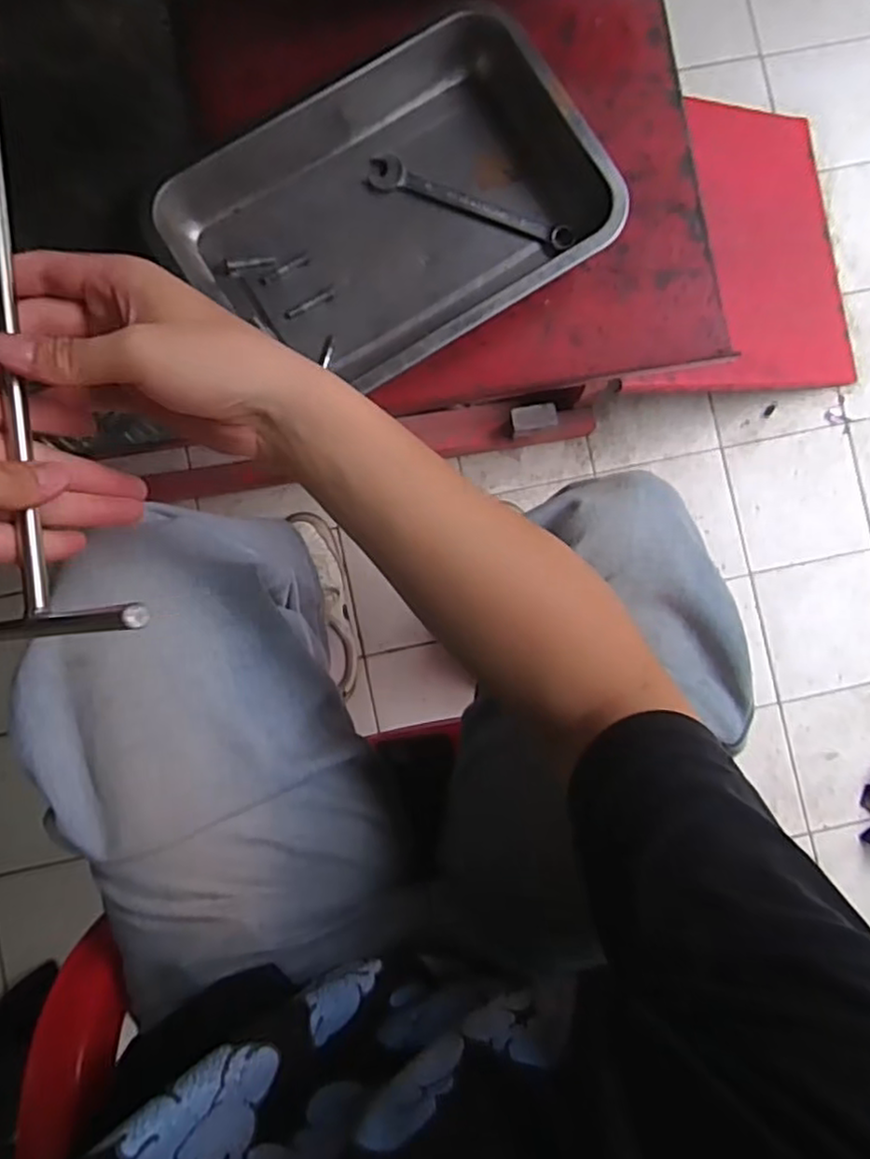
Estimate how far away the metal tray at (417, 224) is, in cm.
50.3
